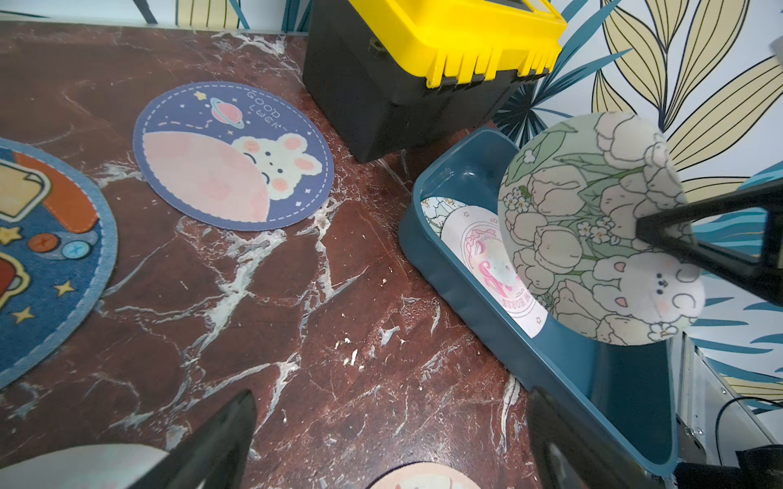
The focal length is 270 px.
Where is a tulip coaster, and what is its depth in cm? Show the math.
Pixel: (591, 177)
Edges: (572, 118), (620, 344)
Size in pixels = sqrt((620 - 572)^2 + (344 - 118)^2) = 231 px
Real size ≈ 18.6 cm
Distance = focal length * real size / size in pixels = 270 * 18.6 / 231 = 21.7 cm
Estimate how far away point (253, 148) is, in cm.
28.5
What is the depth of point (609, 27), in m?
0.442
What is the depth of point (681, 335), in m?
0.514
